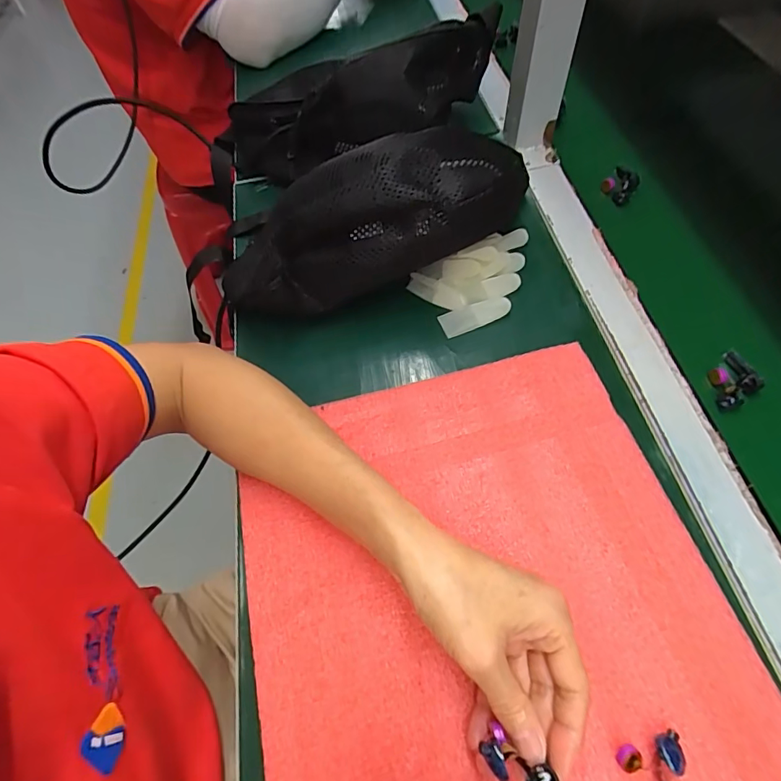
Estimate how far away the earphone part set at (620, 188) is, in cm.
45.1
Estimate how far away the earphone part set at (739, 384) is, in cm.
33.8
